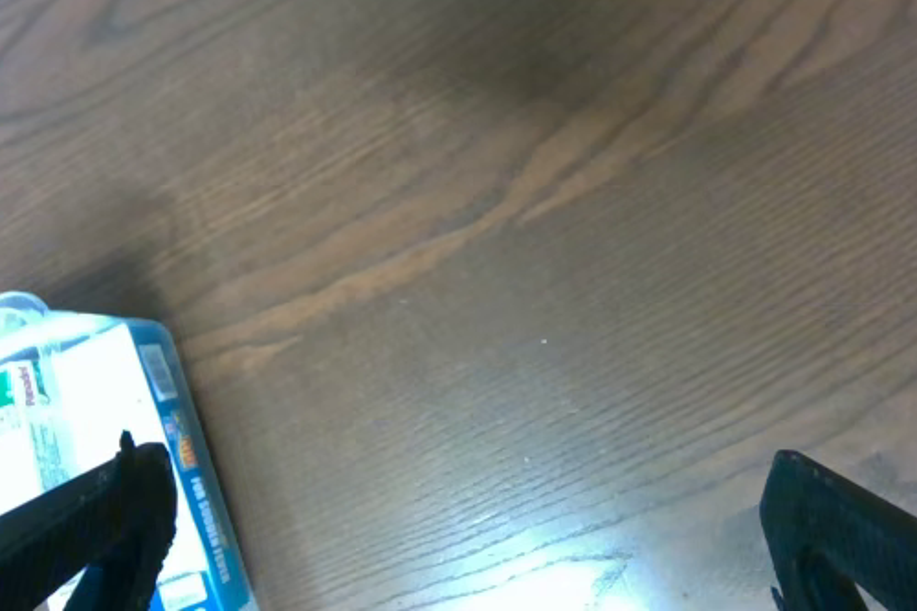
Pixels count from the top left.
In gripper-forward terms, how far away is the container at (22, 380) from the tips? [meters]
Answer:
0.187 m.
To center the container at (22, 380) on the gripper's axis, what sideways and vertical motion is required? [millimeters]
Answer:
236 mm left, 107 mm down.
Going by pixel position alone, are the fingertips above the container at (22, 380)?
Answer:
No.
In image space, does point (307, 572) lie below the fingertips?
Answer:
Yes.
